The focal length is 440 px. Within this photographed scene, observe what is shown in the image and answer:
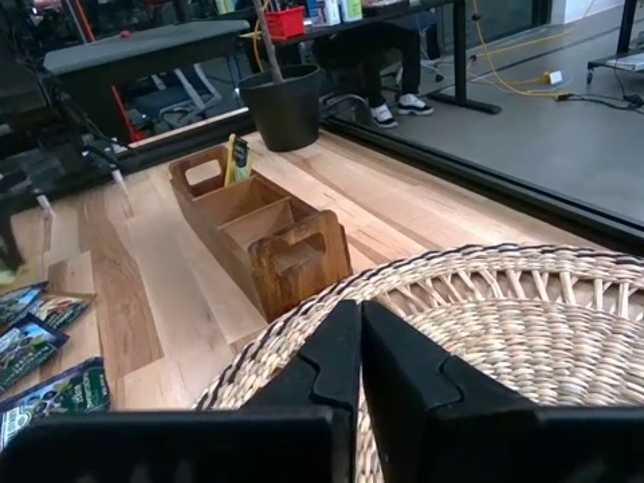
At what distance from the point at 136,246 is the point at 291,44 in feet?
7.150

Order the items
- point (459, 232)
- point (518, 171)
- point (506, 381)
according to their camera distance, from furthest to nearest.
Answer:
point (518, 171), point (459, 232), point (506, 381)

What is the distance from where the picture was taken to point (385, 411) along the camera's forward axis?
0.080 meters

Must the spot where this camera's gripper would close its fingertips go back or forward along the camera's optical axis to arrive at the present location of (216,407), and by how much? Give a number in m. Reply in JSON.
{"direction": "forward", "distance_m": 0.153}

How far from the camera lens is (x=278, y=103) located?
0.605 meters

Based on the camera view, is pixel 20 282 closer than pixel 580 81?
Yes

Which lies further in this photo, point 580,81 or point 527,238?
point 580,81

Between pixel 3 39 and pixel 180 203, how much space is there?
0.311 metres

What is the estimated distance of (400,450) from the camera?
0.072 meters

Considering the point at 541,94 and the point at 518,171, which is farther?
the point at 541,94

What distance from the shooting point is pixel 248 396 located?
26.4 centimetres

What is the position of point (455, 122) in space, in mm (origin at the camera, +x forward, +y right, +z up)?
(2927, 903, 802)

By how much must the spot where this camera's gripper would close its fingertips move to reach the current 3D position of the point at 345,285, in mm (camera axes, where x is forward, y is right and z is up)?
(228, 7, -15)

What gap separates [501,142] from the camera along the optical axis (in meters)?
2.548

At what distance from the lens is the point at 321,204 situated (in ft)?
1.548

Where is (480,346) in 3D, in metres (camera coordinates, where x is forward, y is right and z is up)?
(0.262, 0.096, -0.064)

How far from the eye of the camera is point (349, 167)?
545 mm

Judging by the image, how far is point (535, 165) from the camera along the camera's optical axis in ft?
7.330

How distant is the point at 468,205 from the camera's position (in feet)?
1.346

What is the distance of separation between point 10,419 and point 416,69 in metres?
3.316

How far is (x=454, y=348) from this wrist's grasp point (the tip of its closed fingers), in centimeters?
17.6

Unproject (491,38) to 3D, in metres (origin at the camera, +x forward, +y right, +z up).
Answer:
(4.019, 1.583, 1.896)

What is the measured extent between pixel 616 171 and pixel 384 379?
2.423 m

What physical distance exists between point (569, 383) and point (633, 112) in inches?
118.93

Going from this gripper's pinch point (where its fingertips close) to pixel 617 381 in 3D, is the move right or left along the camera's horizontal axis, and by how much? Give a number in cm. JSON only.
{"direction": "right", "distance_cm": 14.5}

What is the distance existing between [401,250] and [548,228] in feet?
0.393

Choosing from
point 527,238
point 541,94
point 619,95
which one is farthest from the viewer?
point 541,94
